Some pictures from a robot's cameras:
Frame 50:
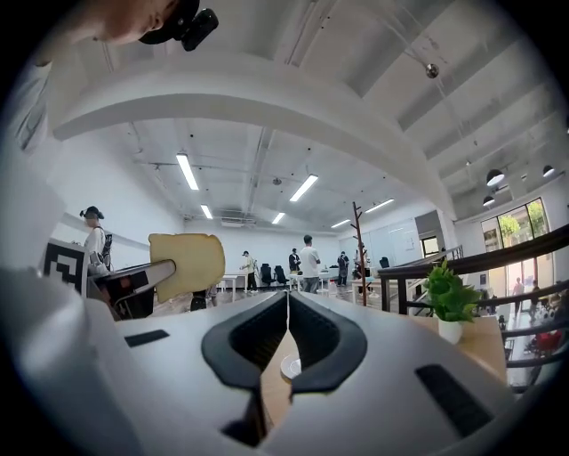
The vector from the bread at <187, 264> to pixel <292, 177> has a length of 4.09 metres.
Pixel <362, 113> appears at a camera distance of 1.42 metres.
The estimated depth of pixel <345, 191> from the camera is 4.82 metres.
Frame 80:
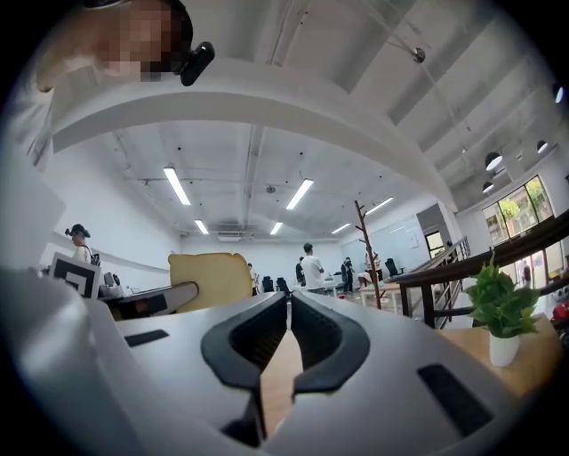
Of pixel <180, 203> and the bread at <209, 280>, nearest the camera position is the bread at <209, 280>.
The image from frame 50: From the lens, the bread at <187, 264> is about 0.19 metres away.
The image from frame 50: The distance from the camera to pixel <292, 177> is 3.97 metres.
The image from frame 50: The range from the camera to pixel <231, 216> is 5.60 metres.
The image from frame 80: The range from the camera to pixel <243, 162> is 2.69 metres.
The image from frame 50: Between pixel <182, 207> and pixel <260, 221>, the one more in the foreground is pixel <182, 207>.
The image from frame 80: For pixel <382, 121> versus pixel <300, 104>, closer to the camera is pixel <300, 104>.
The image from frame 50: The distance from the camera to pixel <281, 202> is 5.41 metres.
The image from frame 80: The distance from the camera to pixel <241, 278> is 0.21 metres.
